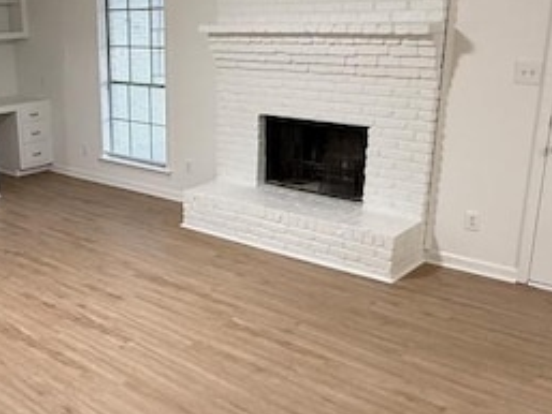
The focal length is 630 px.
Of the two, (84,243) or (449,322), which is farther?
(84,243)

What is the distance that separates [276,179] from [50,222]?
1.87 meters

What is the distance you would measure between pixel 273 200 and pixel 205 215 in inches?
21.7

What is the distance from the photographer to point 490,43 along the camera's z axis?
13.1ft

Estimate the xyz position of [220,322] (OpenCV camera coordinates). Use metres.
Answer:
(-0.33, 0.63, 3.47)

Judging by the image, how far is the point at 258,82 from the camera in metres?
4.79

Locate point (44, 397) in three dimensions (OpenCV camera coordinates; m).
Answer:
(-1.04, 0.85, 2.67)

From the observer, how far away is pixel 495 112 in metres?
4.05

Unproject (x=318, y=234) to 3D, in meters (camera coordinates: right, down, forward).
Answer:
(0.24, 0.18, 4.33)

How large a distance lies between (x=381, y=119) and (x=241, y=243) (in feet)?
4.23

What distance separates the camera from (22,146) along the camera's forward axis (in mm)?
6179

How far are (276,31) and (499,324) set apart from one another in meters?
2.34

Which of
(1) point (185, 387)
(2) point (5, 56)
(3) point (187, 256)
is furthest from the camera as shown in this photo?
(2) point (5, 56)

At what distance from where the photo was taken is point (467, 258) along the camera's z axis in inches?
172

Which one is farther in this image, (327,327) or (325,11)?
(325,11)

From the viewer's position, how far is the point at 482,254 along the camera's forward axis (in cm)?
430

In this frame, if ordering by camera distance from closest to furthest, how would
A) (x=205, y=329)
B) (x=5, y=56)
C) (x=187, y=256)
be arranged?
(x=205, y=329) → (x=187, y=256) → (x=5, y=56)

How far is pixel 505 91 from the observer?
13.1ft

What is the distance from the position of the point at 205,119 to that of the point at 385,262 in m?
2.01

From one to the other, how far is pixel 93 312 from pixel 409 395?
1.70 m

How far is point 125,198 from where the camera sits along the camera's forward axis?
5.69 meters

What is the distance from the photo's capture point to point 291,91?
4667 millimetres
